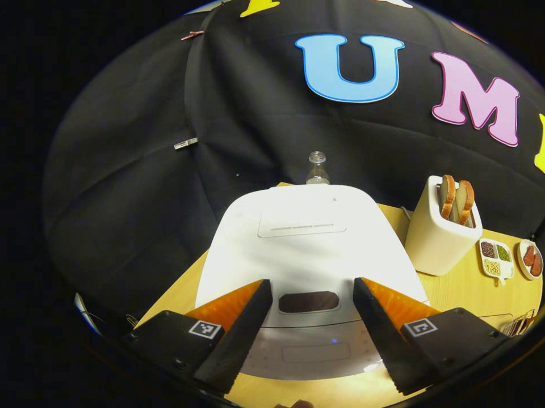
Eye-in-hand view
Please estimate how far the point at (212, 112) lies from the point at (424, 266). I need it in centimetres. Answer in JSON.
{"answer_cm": 90.9}

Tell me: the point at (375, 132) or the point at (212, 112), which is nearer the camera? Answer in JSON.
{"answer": "point at (375, 132)"}

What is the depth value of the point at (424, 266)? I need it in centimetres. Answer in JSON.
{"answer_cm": 26.2}

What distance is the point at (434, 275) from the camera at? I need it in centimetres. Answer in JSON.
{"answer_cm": 25.9}

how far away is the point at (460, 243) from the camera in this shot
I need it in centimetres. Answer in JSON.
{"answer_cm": 18.0}

